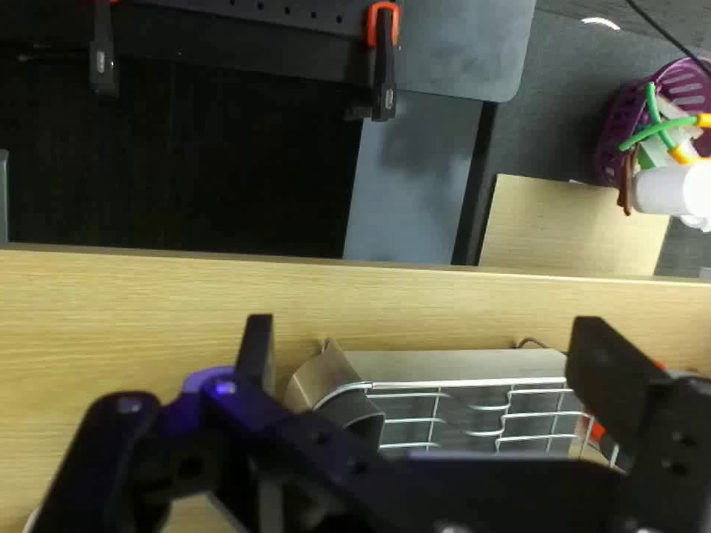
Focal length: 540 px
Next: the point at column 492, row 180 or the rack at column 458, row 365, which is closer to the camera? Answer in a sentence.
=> The rack at column 458, row 365 is in front.
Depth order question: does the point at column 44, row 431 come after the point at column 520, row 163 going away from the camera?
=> No
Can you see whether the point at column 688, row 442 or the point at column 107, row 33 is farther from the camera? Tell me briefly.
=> The point at column 107, row 33, by depth.
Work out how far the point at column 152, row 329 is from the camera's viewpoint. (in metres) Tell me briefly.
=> 0.506 metres, roughly.
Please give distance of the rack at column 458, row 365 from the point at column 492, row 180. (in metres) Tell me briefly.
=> Just about 0.395 metres.
